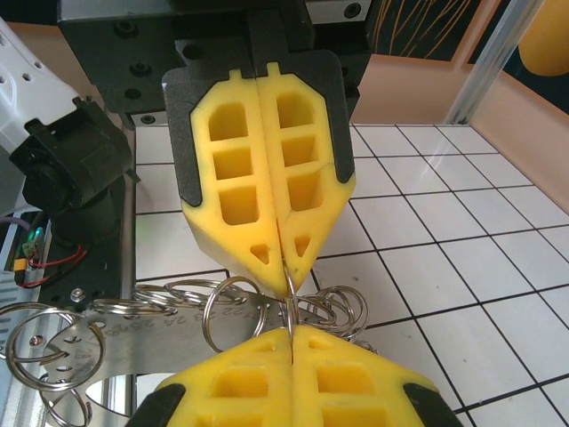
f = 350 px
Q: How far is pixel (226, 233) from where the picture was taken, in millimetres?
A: around 98 millimetres
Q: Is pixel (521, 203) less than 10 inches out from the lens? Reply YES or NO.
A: NO
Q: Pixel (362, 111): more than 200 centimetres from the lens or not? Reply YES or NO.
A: NO
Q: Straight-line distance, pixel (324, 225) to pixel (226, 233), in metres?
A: around 0.029 metres
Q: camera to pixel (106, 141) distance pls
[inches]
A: around 12.7 inches
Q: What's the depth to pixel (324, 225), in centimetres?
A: around 10.4 centimetres
